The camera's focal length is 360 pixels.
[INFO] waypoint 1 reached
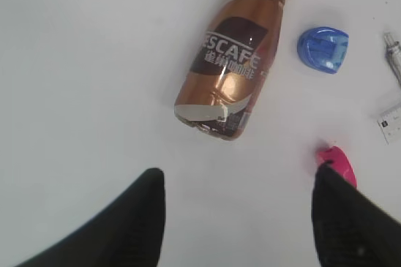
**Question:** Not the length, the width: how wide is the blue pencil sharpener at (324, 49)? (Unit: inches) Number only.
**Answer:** 1.7

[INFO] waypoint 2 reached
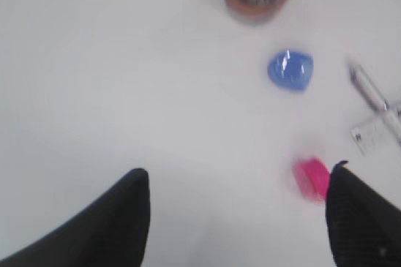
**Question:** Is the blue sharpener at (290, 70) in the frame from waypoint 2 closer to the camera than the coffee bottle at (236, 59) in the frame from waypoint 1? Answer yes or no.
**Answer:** No

